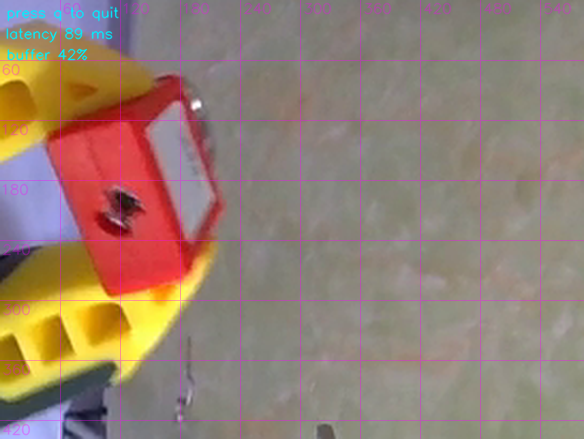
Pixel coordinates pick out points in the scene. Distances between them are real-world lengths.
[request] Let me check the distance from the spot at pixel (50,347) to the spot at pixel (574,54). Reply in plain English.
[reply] Looks like 270 mm.
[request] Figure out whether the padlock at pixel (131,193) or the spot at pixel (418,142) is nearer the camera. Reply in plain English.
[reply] That's the padlock at pixel (131,193).
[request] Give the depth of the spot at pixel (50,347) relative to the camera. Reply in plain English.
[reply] Roughly 198 mm from the viewpoint.
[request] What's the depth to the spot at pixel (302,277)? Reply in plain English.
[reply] Somewhere near 527 mm.
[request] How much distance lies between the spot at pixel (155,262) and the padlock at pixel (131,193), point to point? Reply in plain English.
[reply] My estimate is 16 mm.
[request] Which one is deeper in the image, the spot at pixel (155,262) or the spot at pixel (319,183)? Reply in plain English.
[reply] The spot at pixel (319,183) is the more distant one.
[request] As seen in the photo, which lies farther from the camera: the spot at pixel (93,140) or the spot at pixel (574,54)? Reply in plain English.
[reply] Farther: the spot at pixel (574,54)
